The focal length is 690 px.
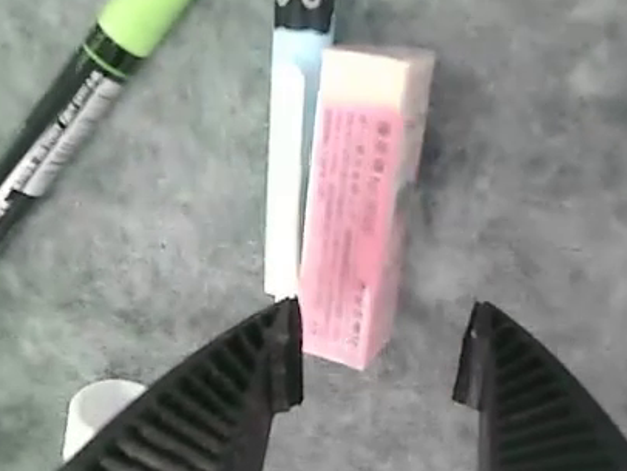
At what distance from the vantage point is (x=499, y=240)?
14.2 cm

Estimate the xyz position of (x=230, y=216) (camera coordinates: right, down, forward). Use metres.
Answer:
(-0.017, -0.004, 0.146)

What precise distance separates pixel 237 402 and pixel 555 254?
0.07m

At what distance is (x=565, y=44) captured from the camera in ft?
0.41

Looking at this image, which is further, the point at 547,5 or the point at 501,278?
the point at 501,278

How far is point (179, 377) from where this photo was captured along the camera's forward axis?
0.362 feet

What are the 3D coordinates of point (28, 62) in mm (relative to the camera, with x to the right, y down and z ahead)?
(-54, -33, 137)

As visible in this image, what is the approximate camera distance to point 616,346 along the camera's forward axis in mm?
149

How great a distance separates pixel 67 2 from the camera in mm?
132

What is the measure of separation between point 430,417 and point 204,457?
0.08m

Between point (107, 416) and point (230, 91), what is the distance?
0.270 feet

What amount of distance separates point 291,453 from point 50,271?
0.226 ft

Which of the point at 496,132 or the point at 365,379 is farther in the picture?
the point at 365,379

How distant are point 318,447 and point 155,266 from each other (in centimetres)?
5.8

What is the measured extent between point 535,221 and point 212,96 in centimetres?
6.9

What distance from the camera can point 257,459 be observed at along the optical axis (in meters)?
0.11

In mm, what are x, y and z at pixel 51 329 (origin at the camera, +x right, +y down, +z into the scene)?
(-58, 21, 160)

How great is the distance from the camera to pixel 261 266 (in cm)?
15.0

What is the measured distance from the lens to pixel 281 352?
122 millimetres

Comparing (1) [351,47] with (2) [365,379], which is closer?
(1) [351,47]

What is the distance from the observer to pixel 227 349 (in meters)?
0.12
